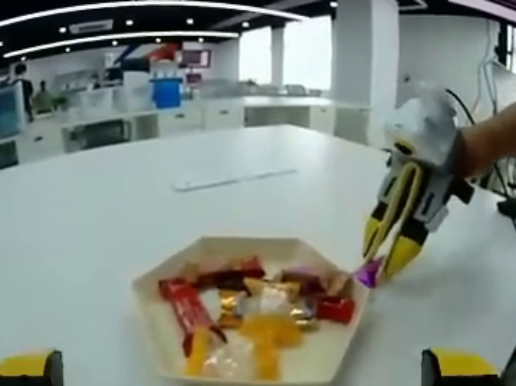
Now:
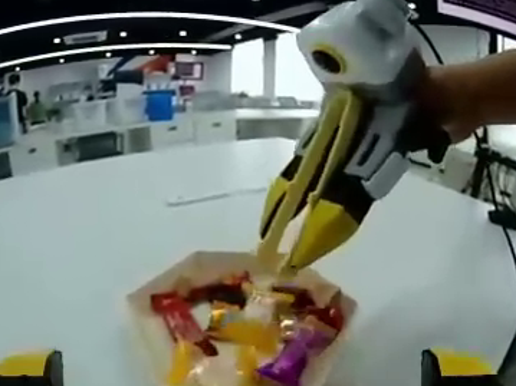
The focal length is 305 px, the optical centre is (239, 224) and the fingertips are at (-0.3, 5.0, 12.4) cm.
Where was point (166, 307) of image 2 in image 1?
[174, 294]
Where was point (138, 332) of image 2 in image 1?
[145, 319]
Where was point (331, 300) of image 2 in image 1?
[342, 288]
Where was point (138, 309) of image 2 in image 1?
[145, 295]
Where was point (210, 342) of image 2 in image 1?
[220, 330]
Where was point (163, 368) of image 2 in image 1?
[170, 356]
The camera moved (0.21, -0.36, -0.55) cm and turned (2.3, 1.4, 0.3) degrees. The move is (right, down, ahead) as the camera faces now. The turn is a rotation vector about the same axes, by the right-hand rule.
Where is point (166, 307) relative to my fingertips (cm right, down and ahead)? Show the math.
Same point in image 1: (174, 294)
Lens distortion: small
Without the rotation = (174, 294) rotated by (-2.3, -1.4, -0.3) degrees = (166, 308)
Disparity in y = 308 - 307 = 1 px, too small to triangulate
Depth ≈ 28.8 cm
Right of the camera ≈ -7.2 cm
Down from the camera ≈ 8.3 cm
Offset = (right, down, depth) - fingertips = (-7.2, 8.3, 28.8) - (-0.3, 5.0, 12.4) = (-6.9, 3.3, 16.4) cm
Between the fingers? no
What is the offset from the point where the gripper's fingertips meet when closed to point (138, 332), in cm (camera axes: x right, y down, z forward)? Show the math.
Same point in image 1: (145, 319)
Lens distortion: too large to triangulate
Depth ≈ 24.8 cm
Right of the camera ≈ -8.9 cm
Down from the camera ≈ 9.6 cm
Offset = (right, down, depth) - fingertips = (-8.9, 9.6, 24.8) - (-0.3, 5.0, 12.4) = (-8.6, 4.6, 12.4) cm
Between the fingers? no
